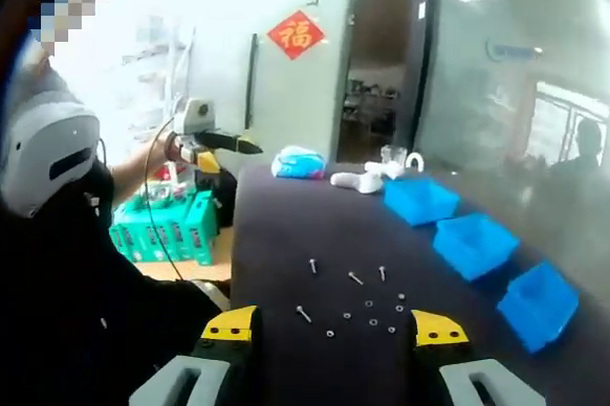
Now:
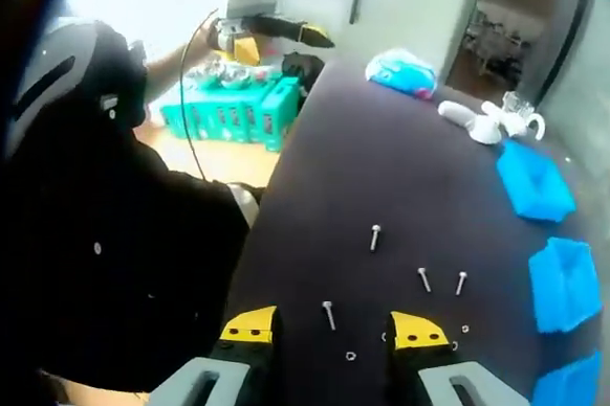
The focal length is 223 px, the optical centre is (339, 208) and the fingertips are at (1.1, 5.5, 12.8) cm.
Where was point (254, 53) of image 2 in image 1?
[215, 164]
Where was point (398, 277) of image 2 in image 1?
[338, 282]
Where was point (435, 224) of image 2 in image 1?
[350, 248]
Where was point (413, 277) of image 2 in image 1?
[347, 280]
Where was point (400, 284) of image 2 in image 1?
[342, 285]
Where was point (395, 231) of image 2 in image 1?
[325, 259]
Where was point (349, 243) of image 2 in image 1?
[297, 273]
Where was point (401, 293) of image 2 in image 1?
[344, 290]
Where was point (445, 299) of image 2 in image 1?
[376, 285]
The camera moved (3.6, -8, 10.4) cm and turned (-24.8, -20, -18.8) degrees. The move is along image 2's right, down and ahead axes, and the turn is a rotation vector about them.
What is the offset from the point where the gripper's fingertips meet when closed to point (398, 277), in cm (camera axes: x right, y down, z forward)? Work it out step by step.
Same point in image 1: (338, 282)
Lens distortion: small
Without the rotation = (338, 282) rotated by (24.8, 20, 18.8) degrees = (408, 194)
Disparity in y = 194 - 277 = -83 px
Pixels from centre = 194 - 208 = -14 px
Depth = (focal length × move down - pixels from centre × move ahead) / disparity = (223 × (-8) - (-14) × 10.4) / (-83) = (-1784 - (-145.6)) / (-83) = -1638.4 / (-83) = 19.7 cm
Right of the camera ≈ 5.5 cm
Down from the camera ≈ 6.5 cm
Offset = (right, down, depth) - fingertips = (5.5, 6.5, 19.7) - (1.1, 5.5, 12.8) = (4.4, 1.0, 6.9) cm
Between the fingers? no
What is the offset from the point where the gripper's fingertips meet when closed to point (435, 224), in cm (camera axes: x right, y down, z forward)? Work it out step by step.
Same point in image 1: (350, 248)
Lens distortion: small
Without the rotation = (350, 248) rotated by (24.8, 20, 18.8) degrees = (435, 165)
Disparity in y = 165 - 224 = -59 px
Pixels from centre = 165 - 208 = -43 px
Depth = (focal length × move down - pixels from centre × move ahead) / disparity = (223 × (-8) - (-43) × 10.4) / (-59) = (-1784 - (-447.2)) / (-59) = -1336.8 / (-59) = 22.7 cm
Right of the camera ≈ 10.5 cm
Down from the camera ≈ 1.7 cm
Offset = (right, down, depth) - fingertips = (10.5, 1.7, 22.7) - (1.1, 5.5, 12.8) = (9.4, -3.8, 9.9) cm
Between the fingers? no
